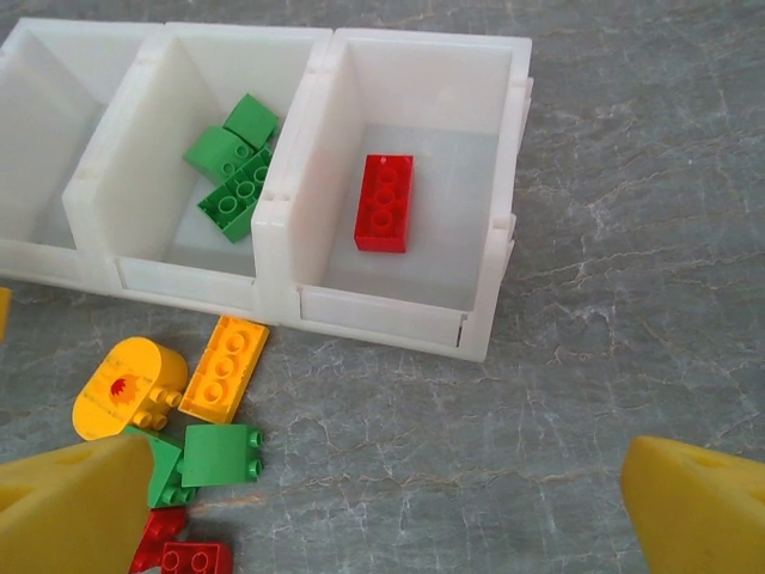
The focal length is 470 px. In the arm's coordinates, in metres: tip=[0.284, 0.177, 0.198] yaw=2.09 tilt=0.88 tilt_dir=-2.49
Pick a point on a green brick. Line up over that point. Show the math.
Green brick: at (221, 451)
Spot straight below the gripper: (441, 476)
Error right in the picture ≈ -0.117 m
Error up in the picture ≈ 0.013 m
Picture right, in the arm's axes = (cos(yaw), sin(yaw)) = (cos(2.09), sin(2.09)) = (-0.496, 0.868)
Picture up, in the arm's axes = (-sin(yaw), cos(yaw)) = (-0.868, -0.496)
Move = error right · picture right + error up · picture up = -0.117 · (-0.496, 0.868) + 0.013 · (-0.868, -0.496) = (0.047, -0.108) m
Target = tip + move = (0.284, 0.177) + (0.047, -0.108) = (0.331, 0.069) m
Distance to move = √(0.047² + (-0.108)²) = 0.118 m
Lined up before the move (within 0.02 m)? 0.118 ≥ 0.02, so no
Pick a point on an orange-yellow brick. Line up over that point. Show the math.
Orange-yellow brick: at (213, 395)
Spot straight below the gripper: (441, 476)
Error right in the picture ≈ -0.136 m
Error up in the picture ≈ 0.047 m
Picture right, in the arm's axes = (cos(yaw), sin(yaw)) = (cos(2.09), sin(2.09)) = (-0.496, 0.868)
Picture up, in the arm's axes = (-sin(yaw), cos(yaw)) = (-0.868, -0.496)
Move = error right · picture right + error up · picture up = -0.136 · (-0.496, 0.868) + 0.047 · (-0.868, -0.496) = (0.027, -0.141) m
Target = tip + move = (0.284, 0.177) + (0.027, -0.141) = (0.311, 0.036) m
Distance to move = √(0.027² + (-0.141)²) = 0.144 m
Lined up before the move (within 0.02 m)? 0.144 ≥ 0.02, so no
